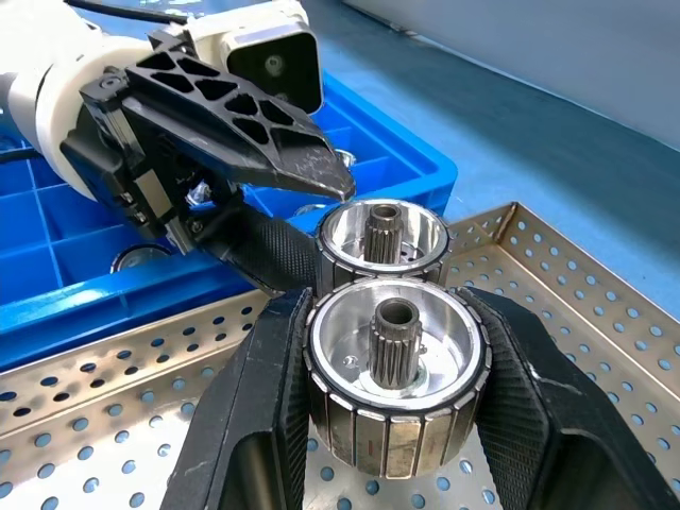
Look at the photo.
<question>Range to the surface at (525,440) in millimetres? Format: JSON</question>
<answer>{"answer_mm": 63}</answer>
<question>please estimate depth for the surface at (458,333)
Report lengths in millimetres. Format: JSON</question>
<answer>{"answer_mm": 77}</answer>
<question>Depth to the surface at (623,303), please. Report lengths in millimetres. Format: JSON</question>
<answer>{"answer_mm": 255}</answer>
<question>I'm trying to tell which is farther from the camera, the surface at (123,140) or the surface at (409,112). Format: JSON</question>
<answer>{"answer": "surface at (409,112)"}</answer>
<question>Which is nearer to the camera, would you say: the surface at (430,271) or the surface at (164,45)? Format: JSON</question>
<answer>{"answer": "surface at (430,271)"}</answer>
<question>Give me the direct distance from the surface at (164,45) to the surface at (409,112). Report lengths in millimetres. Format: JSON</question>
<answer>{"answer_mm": 379}</answer>
